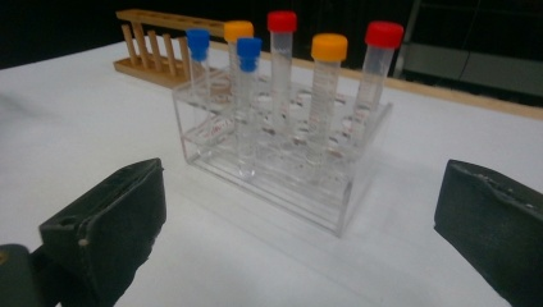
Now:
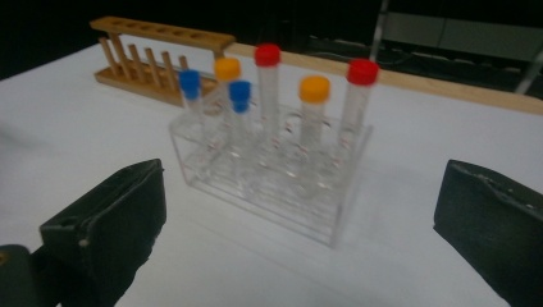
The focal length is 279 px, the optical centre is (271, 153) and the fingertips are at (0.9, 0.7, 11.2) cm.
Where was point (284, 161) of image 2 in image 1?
[291, 129]
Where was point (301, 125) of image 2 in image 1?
[312, 98]
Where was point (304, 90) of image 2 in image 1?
[316, 45]
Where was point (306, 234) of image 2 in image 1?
[311, 220]
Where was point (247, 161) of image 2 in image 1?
[251, 126]
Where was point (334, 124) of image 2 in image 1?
[349, 102]
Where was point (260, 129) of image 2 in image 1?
[269, 101]
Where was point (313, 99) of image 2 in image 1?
[327, 57]
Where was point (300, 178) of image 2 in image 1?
[308, 147]
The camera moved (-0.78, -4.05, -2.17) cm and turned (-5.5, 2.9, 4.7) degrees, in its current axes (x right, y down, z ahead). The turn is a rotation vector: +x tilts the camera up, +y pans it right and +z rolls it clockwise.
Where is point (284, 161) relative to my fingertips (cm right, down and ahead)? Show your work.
Match in image 1: (291, 129)
Lens distortion: small
With the camera's turn undone = (291, 129) rotated by (5.5, -2.9, -4.7) degrees = (274, 101)
Parallax in y = 101 − 161 = -60 px
Pixels from centre = 101 − 153 = -52 px
Depth = (focal length × move down − pixels from centre × move ahead) / parallax = (279 × (-4.05) − (-52) × (-2.17)) / (-60) = (-1129.95 − 112.84) / (-60) = -1242.79 / (-60) = 20.7 cm
Right of the camera = (x − centre x) × depth / focal length = (284 − 271) × 20.7 / 279 = 1.0 cm
Down from the camera = (y − centre y) × depth / focal length = (161 − 153) × 20.7 / 279 = 0.6 cm
Offset = (right, down, depth) − fingertips = (1.0, 0.6, 20.7) − (0.9, 0.7, 11.2) = (0.1, -0.1, 9.5) cm
Between the fingers? no
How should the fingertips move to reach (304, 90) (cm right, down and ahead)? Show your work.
Match in image 1: (316, 45)
Lens distortion: small
With the camera's turn undone = (316, 45) rotated by (5.5, -2.9, -4.7) degrees = (293, 11)
Parallax in y = 11 − 90 = -79 px
Pixels from centre = 11 − 153 = -142 px
Depth = (focal length × move down − pixels from centre × move ahead) / parallax = (279 × (-4.05) − (-142) × (-2.17)) / (-79) = (-1129.95 − 308.14) / (-79) = -1438.09 / (-79) = 18.2 cm
Right of the camera = (x − centre x) × depth / focal length = (304 − 271) × 18.2 / 279 = 2.2 cm
Down from the camera = (y − centre y) × depth / focal length = (90 − 153) × 18.2 / 279 = -4.1 cm
Offset = (right, down, depth) − fingertips = (2.2, -4.1, 18.2) − (0.9, 0.7, 11.2) = (1.3, -4.8, 7.0) cm
Between the fingers? no
